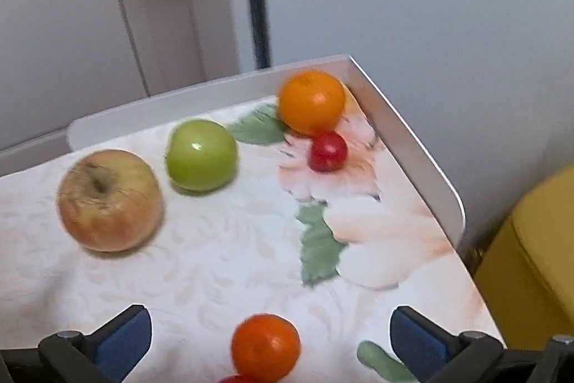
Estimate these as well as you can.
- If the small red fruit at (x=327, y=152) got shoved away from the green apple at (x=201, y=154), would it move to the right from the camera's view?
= yes
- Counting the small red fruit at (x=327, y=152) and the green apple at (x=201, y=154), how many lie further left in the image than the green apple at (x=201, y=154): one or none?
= none
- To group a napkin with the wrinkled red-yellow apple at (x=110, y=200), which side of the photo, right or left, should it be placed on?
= left
